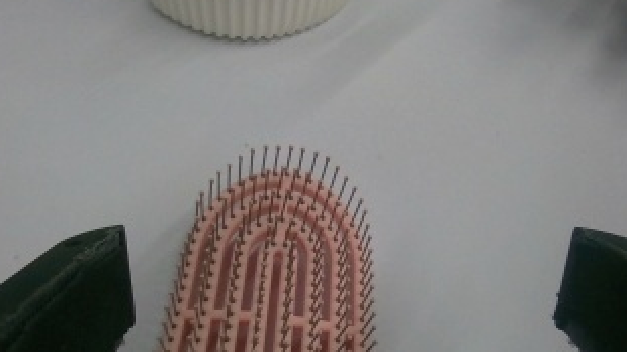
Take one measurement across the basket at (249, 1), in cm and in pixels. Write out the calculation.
Real span ≈ 11.7 cm
Edge pixels: (152, 5), (344, 5)
Span in the image = 344 - 152 = 192 px
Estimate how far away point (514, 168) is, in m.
0.229
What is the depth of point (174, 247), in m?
0.180
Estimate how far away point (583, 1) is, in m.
0.339
